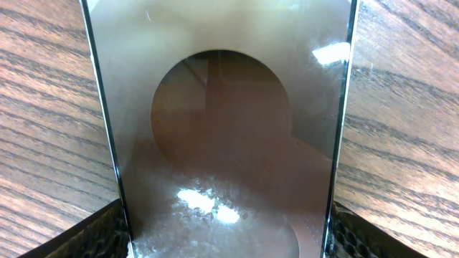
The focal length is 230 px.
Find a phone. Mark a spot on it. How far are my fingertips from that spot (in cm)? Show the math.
Where the fingertips would meet: at (227, 211), depth ≈ 9.5 cm
Phone: at (222, 72), depth ≈ 7.0 cm
Ahead = object depth - fingertip depth = 7.0 - 9.5 = -2.5 cm
Right of the fingertips ≈ -0.1 cm
Down from the fingertips ≈ -5.1 cm
Distance = √(ahead² + right² + down²) = √((-2.5)² + (-0.1)² + (-5.1)²) = 5.7 cm
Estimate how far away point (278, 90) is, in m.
0.07
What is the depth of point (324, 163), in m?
0.08
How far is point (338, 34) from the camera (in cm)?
6.5
